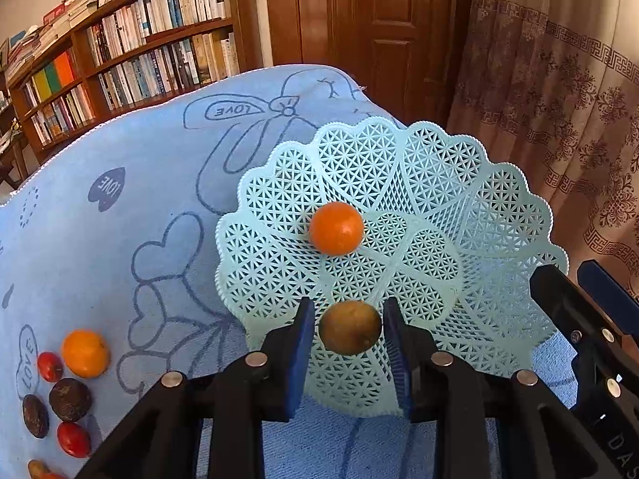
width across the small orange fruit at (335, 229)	4 cm.
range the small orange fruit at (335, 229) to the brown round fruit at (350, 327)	8 cm.
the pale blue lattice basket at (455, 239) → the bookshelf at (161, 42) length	120 cm.
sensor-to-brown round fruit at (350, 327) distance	11 cm.
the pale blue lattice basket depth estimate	21 cm.
